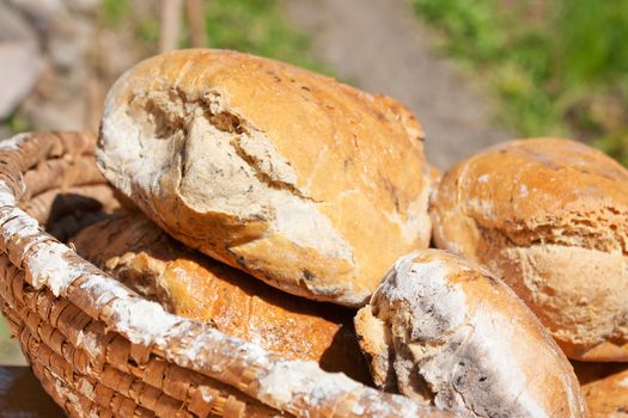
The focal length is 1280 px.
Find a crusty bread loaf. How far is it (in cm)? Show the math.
Location: (269, 170)
Endpoints: (107, 105), (430, 232)
Span in pixels = √((430 - 107)² + (232 - 105)²) = 347 px
True span ≈ 23.0 cm
Distance from the camera = focal length · true span / span in pixels = 1280 · 23.0 / 347 = 84.8 cm
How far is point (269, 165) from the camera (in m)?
0.831
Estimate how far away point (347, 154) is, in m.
0.866
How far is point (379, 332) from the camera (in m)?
0.797
